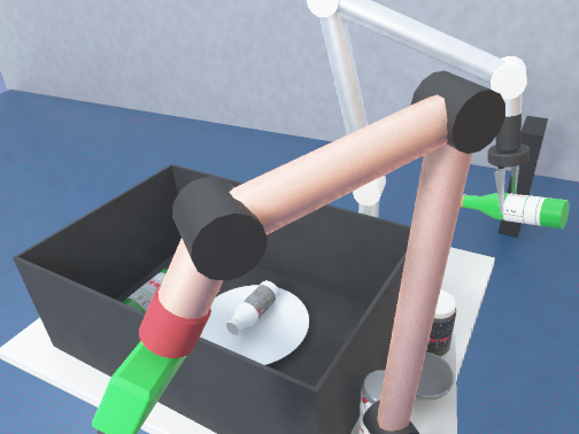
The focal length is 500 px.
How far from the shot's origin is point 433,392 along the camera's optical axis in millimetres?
844

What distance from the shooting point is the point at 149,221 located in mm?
1139

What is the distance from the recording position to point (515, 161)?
0.993 meters

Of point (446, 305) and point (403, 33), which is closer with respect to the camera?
point (446, 305)

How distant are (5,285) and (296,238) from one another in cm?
197.5

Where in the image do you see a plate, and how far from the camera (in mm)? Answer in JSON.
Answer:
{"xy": [265, 332], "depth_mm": 987}

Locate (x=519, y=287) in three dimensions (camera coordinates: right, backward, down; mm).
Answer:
(1045, -2216, 321)

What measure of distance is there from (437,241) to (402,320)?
0.108 metres

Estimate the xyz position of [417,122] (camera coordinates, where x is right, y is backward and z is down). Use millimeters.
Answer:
(100, -388, -74)

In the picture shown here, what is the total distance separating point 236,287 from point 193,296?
2.496 feet

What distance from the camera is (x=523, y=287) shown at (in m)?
2.215

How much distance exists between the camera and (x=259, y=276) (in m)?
1.145

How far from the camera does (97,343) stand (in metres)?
0.880

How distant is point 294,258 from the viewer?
109.4cm

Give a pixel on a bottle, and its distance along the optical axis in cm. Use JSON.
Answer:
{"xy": [522, 209], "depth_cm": 103.0}

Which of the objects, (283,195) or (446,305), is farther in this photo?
(446,305)

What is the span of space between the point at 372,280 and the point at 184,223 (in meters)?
0.713

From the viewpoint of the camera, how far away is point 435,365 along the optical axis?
2.875 ft

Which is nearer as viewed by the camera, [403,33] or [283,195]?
[283,195]
